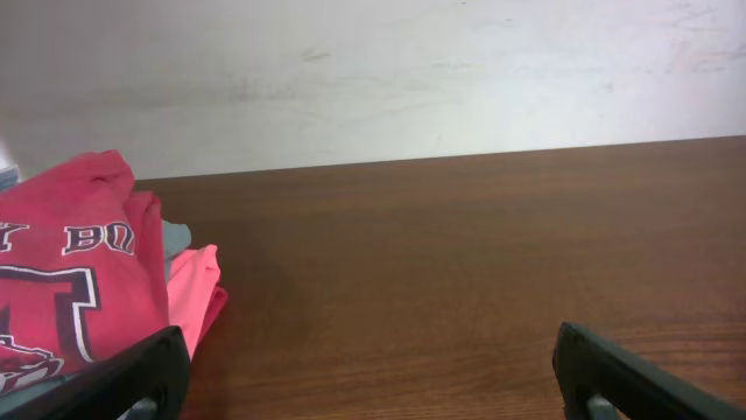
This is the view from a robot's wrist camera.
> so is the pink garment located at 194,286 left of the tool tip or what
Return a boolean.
True
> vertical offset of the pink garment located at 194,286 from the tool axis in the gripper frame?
Down: 0.130 m.
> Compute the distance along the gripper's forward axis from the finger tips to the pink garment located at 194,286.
0.192 m.
